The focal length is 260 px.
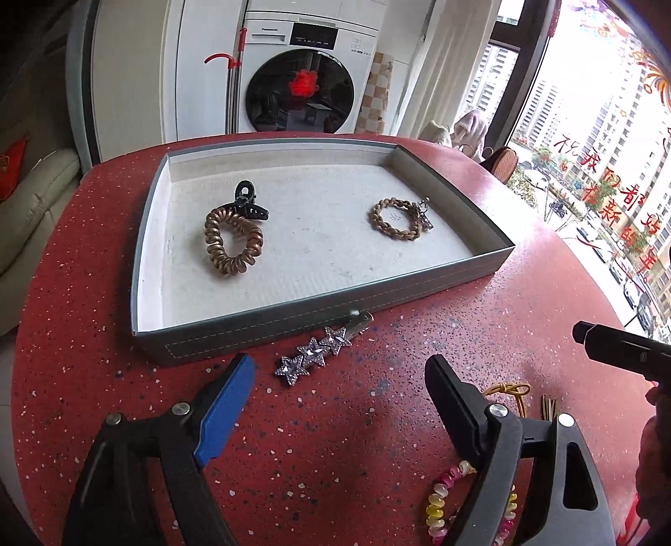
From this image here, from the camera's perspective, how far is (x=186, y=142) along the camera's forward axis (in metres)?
0.294

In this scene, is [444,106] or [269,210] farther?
[444,106]

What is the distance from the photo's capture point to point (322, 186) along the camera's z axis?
0.822ft

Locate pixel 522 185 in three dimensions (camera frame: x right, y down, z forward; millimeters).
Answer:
(3308, -1832, 3526)

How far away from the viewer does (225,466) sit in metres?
0.092

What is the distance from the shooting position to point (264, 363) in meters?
0.131

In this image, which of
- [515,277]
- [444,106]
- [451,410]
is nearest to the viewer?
[451,410]

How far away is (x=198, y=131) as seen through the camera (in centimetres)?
87.2

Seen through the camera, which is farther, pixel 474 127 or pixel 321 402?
pixel 474 127

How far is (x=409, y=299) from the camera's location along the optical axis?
0.175 m

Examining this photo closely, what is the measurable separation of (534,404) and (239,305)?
221 millimetres

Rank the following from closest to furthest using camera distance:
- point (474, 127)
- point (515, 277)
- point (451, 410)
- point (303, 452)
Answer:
point (451, 410), point (303, 452), point (515, 277), point (474, 127)

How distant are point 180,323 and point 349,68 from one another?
1245 mm

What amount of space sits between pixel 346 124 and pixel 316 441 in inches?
52.24

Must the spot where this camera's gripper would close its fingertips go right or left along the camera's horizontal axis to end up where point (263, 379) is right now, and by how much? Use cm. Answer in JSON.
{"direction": "left", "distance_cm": 3.9}

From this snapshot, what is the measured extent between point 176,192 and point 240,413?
213mm

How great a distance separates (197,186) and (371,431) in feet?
0.844

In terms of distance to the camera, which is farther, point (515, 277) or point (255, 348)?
point (515, 277)

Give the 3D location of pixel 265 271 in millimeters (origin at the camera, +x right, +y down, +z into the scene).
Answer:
(-48, -11, 166)

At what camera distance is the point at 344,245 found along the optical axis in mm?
196

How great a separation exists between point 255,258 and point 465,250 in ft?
0.633

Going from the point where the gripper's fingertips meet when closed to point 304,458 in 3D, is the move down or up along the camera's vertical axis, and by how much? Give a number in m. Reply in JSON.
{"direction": "down", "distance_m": 0.046}

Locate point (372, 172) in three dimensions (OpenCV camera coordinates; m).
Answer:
(0.042, -0.143, 0.300)

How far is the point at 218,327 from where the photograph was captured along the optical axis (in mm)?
106

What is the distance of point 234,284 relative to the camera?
15.5 cm

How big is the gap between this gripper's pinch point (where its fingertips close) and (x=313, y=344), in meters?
0.017

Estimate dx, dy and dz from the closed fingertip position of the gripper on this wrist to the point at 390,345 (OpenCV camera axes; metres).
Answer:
(0.032, 0.001, 0.022)
